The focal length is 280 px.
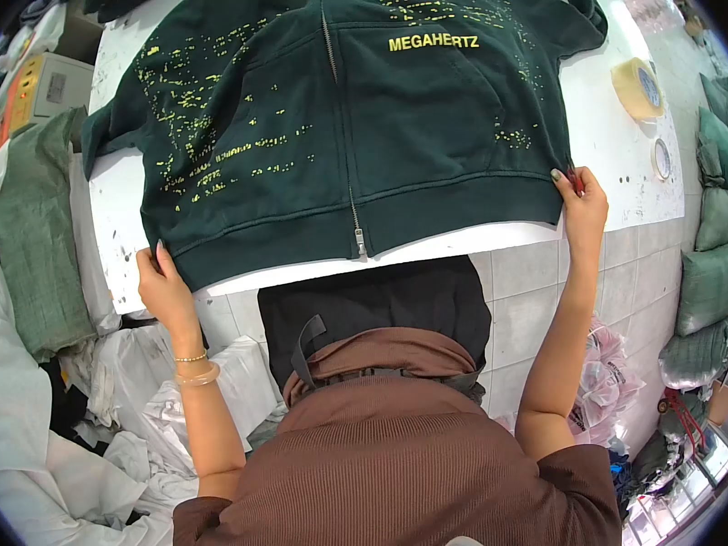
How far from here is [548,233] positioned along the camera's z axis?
323 millimetres

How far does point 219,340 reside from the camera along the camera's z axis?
1201 mm

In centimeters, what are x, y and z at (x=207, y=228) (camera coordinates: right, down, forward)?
(-19.2, -5.5, 30.1)

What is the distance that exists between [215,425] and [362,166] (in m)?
0.367

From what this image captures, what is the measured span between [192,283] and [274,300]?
0.429 feet

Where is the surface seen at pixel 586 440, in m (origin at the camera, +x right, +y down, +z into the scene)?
(0.969, 0.722, 0.749)

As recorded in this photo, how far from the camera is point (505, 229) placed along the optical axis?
12.53 inches

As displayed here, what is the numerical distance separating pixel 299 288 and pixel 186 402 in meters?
0.229

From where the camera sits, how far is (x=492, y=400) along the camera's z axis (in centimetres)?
133.0

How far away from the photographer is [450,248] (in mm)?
326

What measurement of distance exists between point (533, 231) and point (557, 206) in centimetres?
5.2

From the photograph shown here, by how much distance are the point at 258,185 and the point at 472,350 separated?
367mm

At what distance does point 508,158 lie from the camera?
11.20 inches

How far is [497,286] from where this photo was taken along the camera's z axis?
117.4 cm

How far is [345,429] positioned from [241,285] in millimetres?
220

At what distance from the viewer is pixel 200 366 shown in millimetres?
293

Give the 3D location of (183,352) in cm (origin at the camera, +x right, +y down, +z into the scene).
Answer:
(-22.0, 9.7, 28.1)

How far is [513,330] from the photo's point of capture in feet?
3.990
